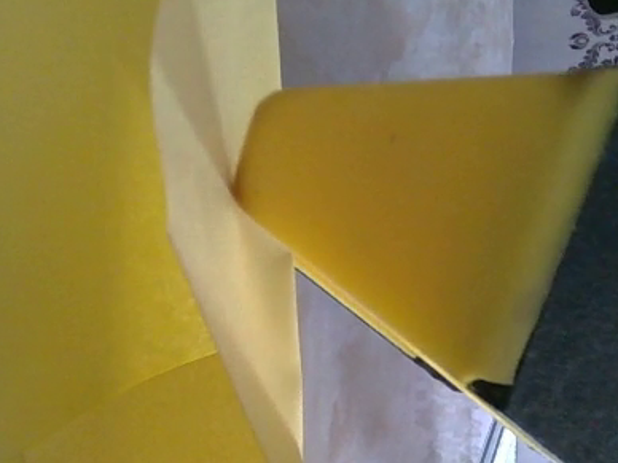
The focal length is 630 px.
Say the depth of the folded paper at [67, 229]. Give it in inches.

3.4 in

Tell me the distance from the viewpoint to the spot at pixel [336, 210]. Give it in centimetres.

7.0 cm

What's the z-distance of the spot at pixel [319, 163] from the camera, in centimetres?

7.2 cm

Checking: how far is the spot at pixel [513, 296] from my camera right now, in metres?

0.062 m

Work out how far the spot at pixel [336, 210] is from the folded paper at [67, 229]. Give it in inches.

1.6 in

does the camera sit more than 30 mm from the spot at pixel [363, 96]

yes

